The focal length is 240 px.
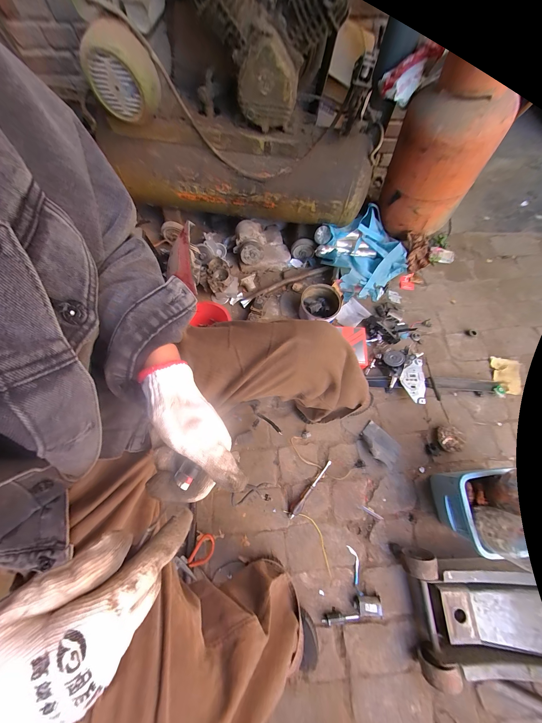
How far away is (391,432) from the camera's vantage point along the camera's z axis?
0.825m

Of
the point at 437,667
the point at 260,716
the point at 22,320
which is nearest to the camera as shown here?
the point at 22,320

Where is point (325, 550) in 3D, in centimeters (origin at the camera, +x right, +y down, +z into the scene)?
(16.0, 55.8, 69.9)

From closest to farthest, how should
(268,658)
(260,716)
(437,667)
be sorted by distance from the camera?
(260,716) < (268,658) < (437,667)

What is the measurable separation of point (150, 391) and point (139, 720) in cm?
36.4

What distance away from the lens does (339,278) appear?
3.133 feet

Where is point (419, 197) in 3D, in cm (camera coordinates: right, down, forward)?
(57.4, -63.3, 91.5)

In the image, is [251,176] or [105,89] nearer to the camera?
[105,89]

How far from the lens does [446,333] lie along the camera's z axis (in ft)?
3.149

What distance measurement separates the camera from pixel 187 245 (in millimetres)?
841

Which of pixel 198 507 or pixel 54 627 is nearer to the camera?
pixel 54 627

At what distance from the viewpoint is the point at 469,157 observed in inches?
32.02

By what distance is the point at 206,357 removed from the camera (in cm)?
41.2

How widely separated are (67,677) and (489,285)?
1501 millimetres

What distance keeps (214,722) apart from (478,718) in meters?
0.769

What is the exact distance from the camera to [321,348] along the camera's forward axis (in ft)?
1.319

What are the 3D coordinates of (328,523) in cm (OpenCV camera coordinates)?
(17.6, 50.0, 73.0)

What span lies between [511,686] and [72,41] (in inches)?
88.27

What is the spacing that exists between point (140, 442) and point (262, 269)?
0.874 m

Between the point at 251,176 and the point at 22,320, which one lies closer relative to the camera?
the point at 22,320

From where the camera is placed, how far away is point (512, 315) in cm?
97.9

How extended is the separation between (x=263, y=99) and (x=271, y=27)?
0.120 meters

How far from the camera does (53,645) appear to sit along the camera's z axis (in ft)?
0.438
